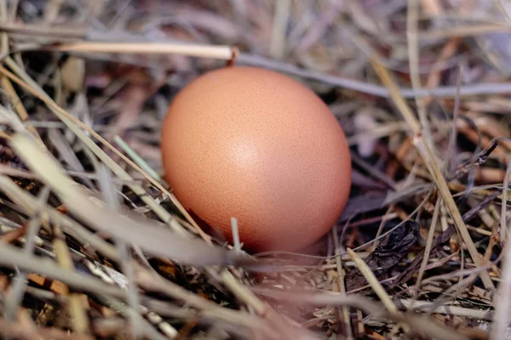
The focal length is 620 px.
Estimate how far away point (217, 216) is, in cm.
16.5
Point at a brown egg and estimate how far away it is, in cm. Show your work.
Position in the image: (257, 158)
Edge pixels: (177, 95), (335, 219)
Apparent span = √((335 − 177)² + (219 − 95)²) = 201 px
True span ≈ 5.4 cm
Distance = focal length × true span / apparent span = 620 × 5.4 / 201 = 16.7 cm
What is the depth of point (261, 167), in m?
0.160
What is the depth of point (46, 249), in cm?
16.0
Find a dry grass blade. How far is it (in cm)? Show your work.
Position in the image: (111, 218)
Edge pixels: (11, 144), (232, 263)
Apparent span = √((232 − 11)² + (263 − 144)²) = 251 px
True span ≈ 5.5 cm
Distance = focal length × true span / apparent span = 620 × 5.5 / 251 = 13.6 cm
